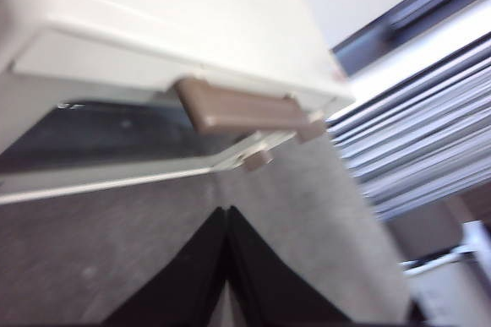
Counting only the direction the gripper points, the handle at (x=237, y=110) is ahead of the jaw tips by 8.9 centimetres.
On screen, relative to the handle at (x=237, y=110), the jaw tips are lower.
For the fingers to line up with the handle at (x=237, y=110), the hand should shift 0.5 centimetres to the right.
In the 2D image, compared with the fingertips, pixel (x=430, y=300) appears lower.
